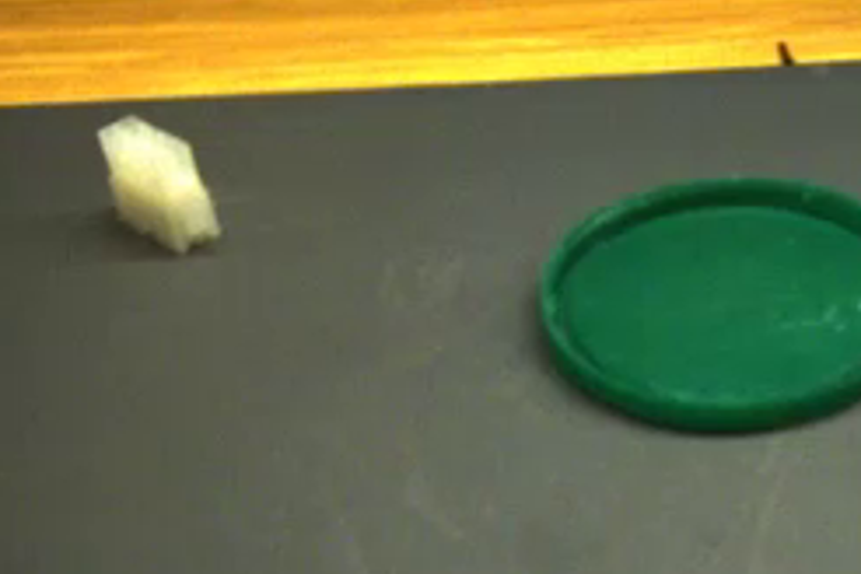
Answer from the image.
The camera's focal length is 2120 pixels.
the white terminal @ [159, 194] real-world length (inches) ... 1.3
